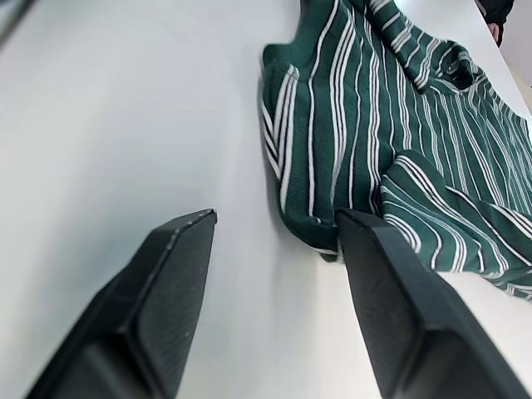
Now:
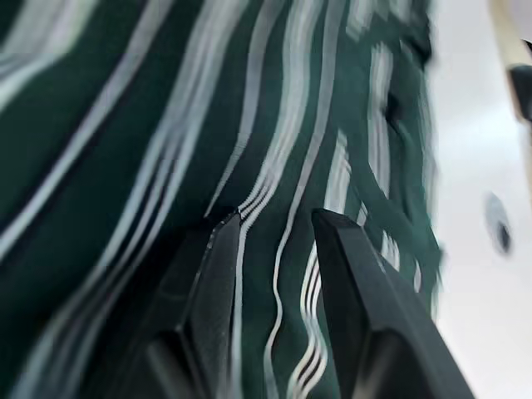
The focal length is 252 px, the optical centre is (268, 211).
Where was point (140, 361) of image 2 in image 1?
on the gripper
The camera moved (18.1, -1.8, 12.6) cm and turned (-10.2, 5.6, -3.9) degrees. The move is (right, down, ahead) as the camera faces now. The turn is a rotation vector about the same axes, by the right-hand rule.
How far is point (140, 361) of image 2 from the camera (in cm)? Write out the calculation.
In image 1: it moves with the camera, so can't triangulate
Estimated depth ≈ 5.1 cm
